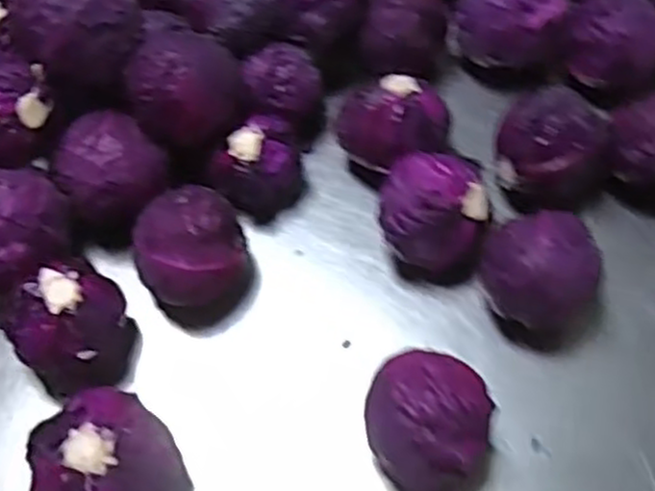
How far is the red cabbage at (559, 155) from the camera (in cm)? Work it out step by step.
Opposite edges: (552, 85), (552, 209)
Real size ≈ 12.5 cm
Apparent size = 209 - 85 = 124 px
Focal length ≈ 760 px
Distance from the camera = focal length * real size / apparent size = 760 * 12.5 / 124 = 76.6 cm
